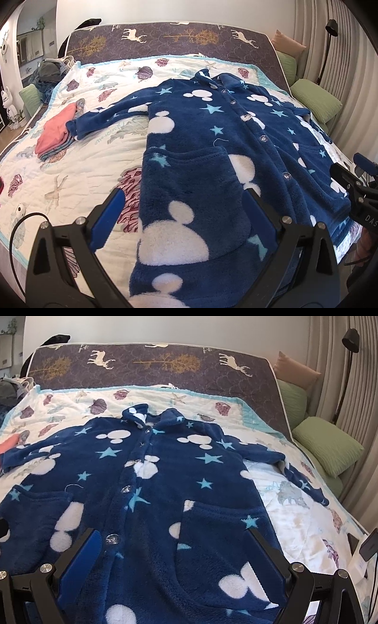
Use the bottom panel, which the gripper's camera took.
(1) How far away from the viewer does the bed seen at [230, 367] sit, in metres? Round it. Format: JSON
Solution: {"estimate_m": 1.11}
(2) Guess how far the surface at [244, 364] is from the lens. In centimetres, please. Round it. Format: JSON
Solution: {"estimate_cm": 114}
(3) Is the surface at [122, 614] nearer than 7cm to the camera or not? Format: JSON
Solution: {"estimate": false}
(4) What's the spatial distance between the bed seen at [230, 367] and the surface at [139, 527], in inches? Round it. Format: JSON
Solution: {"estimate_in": 49}
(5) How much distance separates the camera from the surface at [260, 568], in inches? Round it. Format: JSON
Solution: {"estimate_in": 3}
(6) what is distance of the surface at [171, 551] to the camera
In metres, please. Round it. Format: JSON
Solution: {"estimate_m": 0.18}
